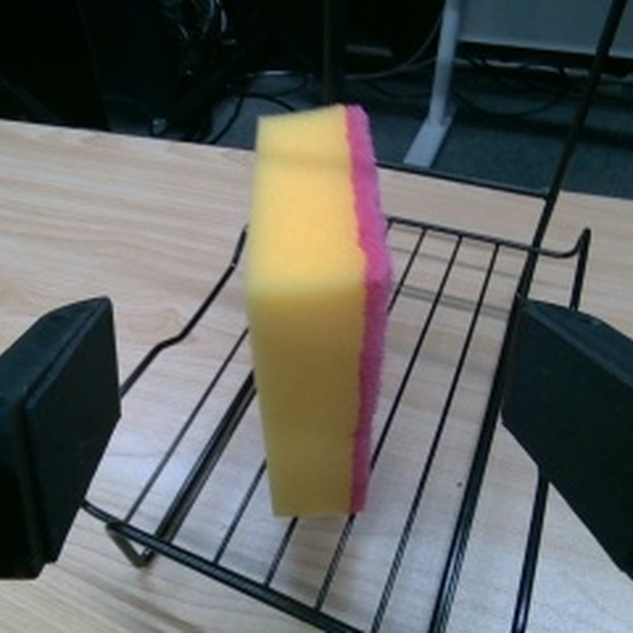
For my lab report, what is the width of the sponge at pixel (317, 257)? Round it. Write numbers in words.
three centimetres

